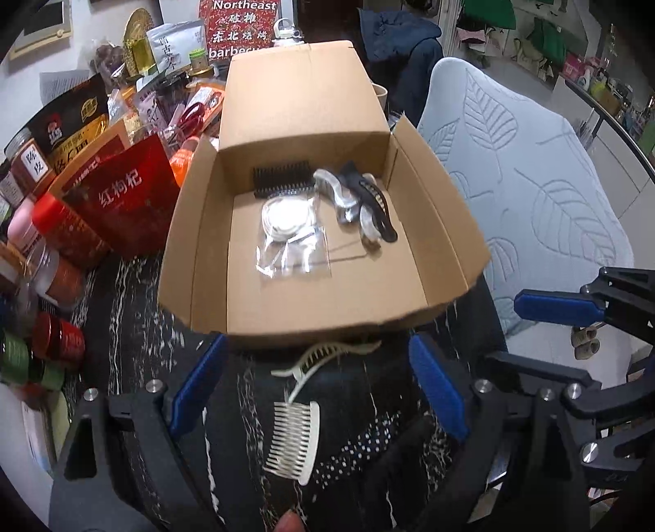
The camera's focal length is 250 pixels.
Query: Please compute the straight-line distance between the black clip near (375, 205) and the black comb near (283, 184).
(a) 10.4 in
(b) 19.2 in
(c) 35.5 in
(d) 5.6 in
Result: d
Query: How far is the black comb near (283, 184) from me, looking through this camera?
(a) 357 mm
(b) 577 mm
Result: a
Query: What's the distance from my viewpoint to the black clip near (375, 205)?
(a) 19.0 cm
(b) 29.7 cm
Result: b
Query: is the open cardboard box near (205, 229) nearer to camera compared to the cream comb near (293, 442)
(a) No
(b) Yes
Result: a
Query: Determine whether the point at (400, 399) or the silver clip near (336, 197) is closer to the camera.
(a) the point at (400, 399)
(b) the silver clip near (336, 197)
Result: a
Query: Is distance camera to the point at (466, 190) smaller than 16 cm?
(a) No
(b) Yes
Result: a
